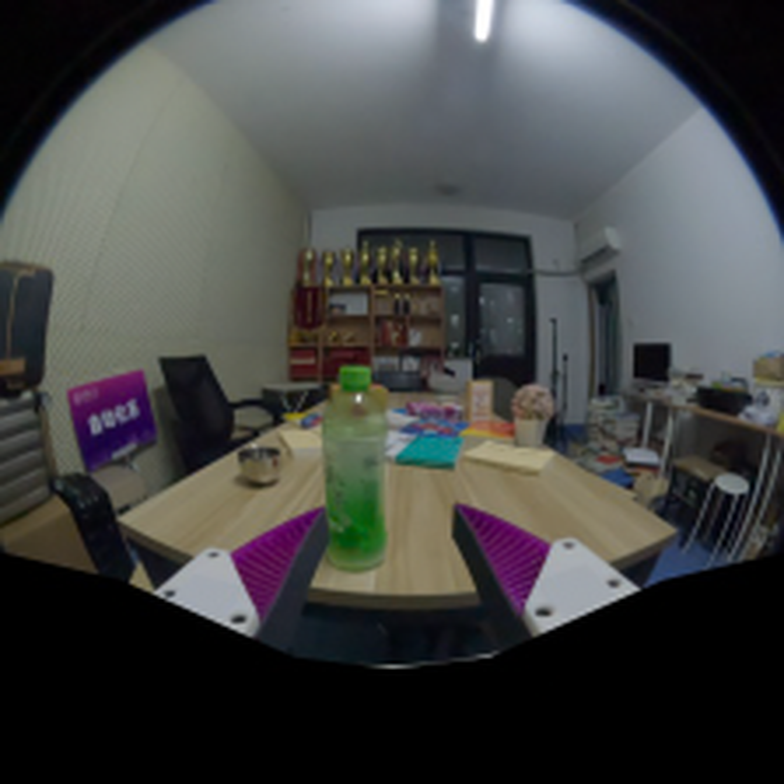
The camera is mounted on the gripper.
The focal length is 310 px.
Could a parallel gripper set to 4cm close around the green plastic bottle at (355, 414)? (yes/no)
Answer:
No
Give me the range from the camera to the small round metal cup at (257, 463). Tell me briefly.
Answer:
The small round metal cup at (257, 463) sits about 47.5cm away.
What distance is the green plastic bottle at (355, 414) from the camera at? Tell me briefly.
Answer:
The green plastic bottle at (355, 414) sits about 27.3cm away.
